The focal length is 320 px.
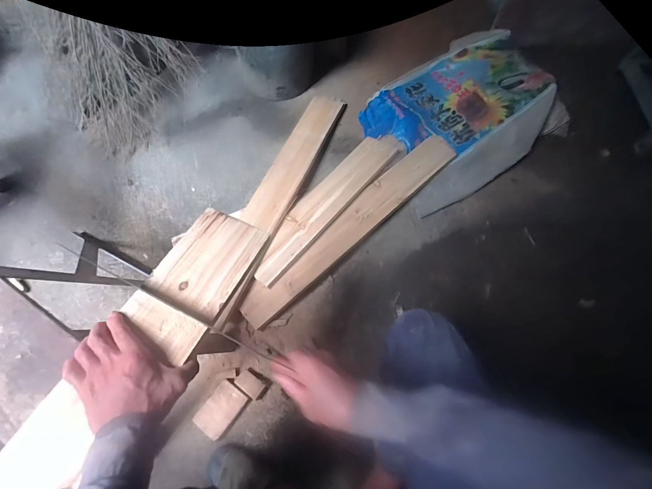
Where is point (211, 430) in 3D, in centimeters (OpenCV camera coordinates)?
(-28.6, 46.5, 79.5)

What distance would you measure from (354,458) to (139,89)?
1316 millimetres

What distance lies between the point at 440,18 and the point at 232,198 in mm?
1260

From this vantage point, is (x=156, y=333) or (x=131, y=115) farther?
(x=131, y=115)

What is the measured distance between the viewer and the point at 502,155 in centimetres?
107.2

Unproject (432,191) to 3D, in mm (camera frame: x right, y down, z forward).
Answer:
(364, -182, 1092)

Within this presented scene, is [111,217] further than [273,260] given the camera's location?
Yes

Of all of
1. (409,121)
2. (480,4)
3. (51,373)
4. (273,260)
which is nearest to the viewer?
(51,373)

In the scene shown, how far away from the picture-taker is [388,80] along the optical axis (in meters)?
1.333

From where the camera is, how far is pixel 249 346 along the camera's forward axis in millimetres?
889

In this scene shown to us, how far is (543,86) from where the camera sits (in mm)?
1205

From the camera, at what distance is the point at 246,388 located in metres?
0.836

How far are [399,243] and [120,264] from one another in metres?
0.884

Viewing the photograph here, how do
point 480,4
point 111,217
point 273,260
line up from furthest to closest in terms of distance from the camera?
point 480,4 > point 111,217 > point 273,260

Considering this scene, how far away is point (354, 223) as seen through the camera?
3.344ft

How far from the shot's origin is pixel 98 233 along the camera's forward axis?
3.389 feet

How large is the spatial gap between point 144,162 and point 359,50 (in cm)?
97.8

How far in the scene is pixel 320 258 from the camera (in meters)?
0.978

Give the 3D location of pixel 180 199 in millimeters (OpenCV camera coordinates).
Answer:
(-491, -153, 1073)

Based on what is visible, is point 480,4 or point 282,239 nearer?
point 282,239

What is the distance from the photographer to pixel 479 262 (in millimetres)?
984

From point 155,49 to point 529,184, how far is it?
4.450 feet

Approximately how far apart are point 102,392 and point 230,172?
0.849 meters
